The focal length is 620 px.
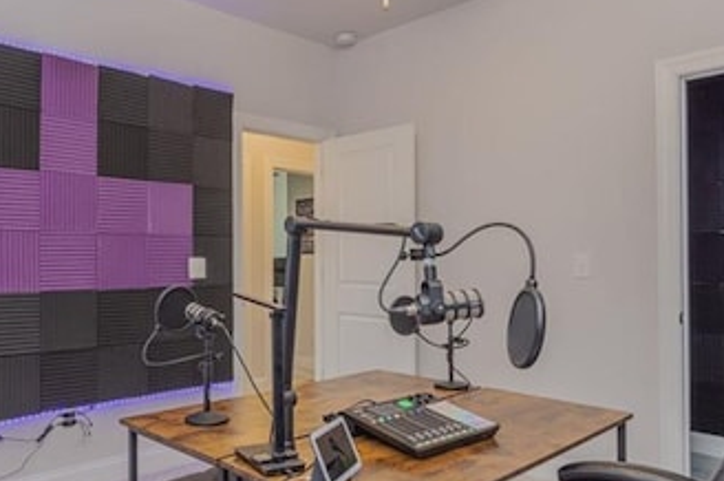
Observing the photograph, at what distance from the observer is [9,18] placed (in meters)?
2.92

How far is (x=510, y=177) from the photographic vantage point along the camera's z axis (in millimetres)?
3800

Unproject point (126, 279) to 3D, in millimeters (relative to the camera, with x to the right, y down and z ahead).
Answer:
(-1312, 215, 3274)

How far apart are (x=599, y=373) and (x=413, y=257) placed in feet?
7.75

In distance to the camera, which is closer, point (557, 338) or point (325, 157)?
point (557, 338)

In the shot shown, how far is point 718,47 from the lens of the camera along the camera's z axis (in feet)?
10.4

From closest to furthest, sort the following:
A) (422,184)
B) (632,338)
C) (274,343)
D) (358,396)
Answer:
(274,343) → (358,396) → (632,338) → (422,184)

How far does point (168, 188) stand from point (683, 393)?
2859mm

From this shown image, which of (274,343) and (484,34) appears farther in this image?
(484,34)

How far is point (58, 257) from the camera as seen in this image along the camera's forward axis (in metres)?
2.97

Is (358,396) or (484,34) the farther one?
(484,34)

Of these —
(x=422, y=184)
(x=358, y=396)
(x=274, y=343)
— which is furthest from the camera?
(x=422, y=184)

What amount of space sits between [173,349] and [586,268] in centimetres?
232

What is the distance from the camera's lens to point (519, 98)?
3778mm

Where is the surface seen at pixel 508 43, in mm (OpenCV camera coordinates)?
(812, -1134, 3821)

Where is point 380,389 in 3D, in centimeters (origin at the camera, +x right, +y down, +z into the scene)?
(5, 52, 218)

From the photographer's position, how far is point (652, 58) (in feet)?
11.0

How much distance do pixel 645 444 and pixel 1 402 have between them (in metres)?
3.16

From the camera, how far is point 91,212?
3.13 m

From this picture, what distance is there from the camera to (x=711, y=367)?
4324mm

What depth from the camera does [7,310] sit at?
9.05 ft

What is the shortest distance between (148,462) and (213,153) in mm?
1868

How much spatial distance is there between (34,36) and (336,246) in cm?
235
